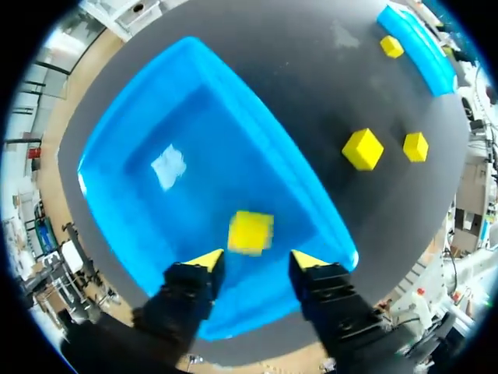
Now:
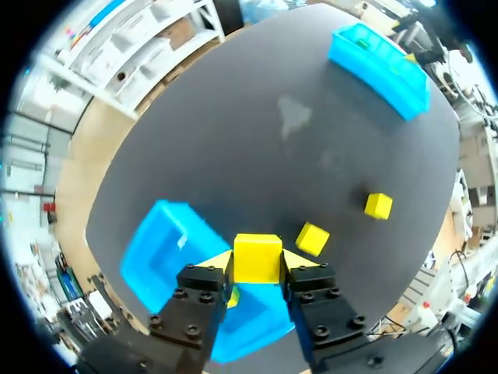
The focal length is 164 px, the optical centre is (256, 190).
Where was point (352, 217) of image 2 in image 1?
[394, 148]
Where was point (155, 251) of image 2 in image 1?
[136, 141]
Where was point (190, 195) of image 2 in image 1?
hidden
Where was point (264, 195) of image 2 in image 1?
[312, 85]
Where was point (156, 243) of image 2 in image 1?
[142, 123]
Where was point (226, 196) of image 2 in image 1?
[263, 75]
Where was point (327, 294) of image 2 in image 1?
on the gripper
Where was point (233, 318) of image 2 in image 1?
[231, 262]
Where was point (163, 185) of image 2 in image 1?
hidden
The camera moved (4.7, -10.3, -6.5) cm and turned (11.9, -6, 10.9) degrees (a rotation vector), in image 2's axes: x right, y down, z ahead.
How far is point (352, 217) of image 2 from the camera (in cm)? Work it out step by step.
Match in image 1: (394, 148)
Lens distortion: too large to triangulate
Depth ≈ 21.6 cm
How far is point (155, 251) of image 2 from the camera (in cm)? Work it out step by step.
Match in image 1: (136, 141)
Lens distortion: too large to triangulate
Depth ≈ 23.0 cm
